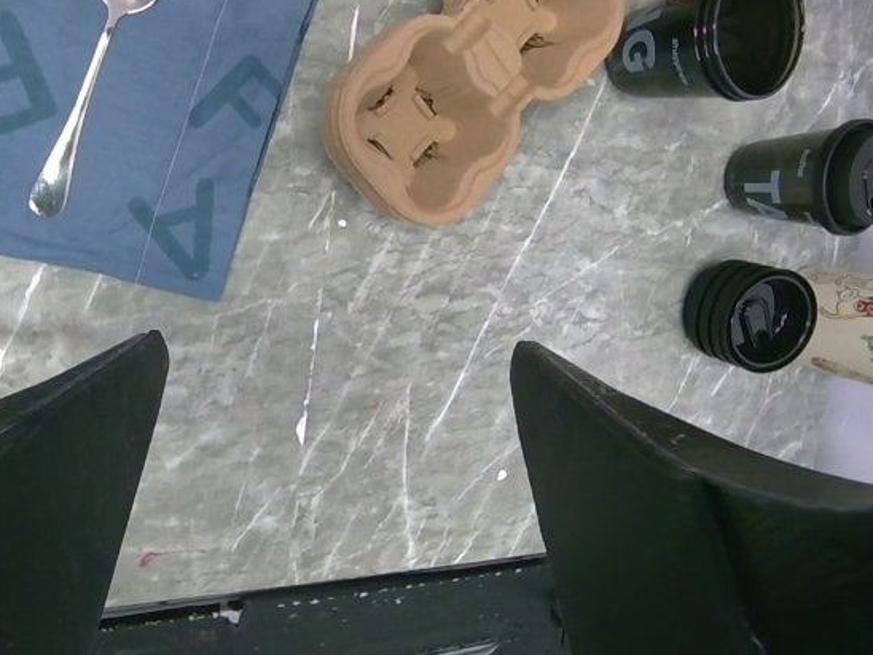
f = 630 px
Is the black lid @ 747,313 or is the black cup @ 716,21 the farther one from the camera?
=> black lid
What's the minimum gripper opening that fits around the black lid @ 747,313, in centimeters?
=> 10.5
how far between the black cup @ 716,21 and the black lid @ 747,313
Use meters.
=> 0.263
